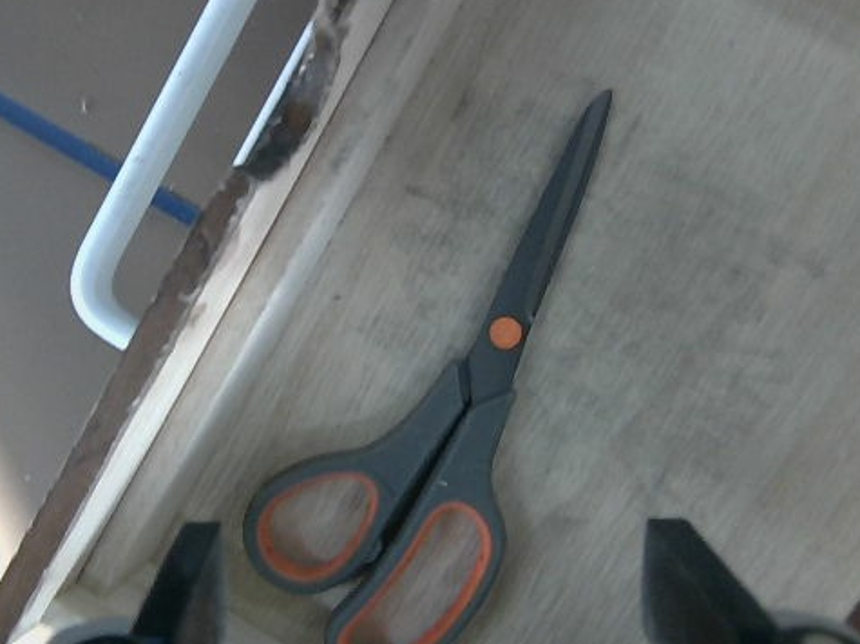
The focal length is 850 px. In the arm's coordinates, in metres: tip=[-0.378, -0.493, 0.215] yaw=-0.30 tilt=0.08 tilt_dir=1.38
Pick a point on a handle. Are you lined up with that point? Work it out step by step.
Handle: at (402, 617)
Going straight down, the gripper lands at: (423, 423)
Offset right in the image ≈ -0.007 m
Offset up in the image ≈ -0.063 m
Image right, in the arm's axes = (cos(yaw), sin(yaw)) = (cos(-0.30), sin(-0.30)) = (0.955, -0.296)
Image up, in the arm's axes = (-sin(yaw), cos(yaw)) = (0.296, 0.955)
Move = offset right × image right + offset up × image up = -0.007 × (0.955, -0.296) + (-0.063) × (0.296, 0.955) = (-0.025, -0.058) m
Goal = tip + move = (-0.378, -0.493) + (-0.025, -0.058) = (-0.403, -0.551) m
Length of the move = √((-0.025)² + (-0.058)²) = 0.063 m
Lined up (within 0.02 m)? 0.063 ≥ 0.02, so no
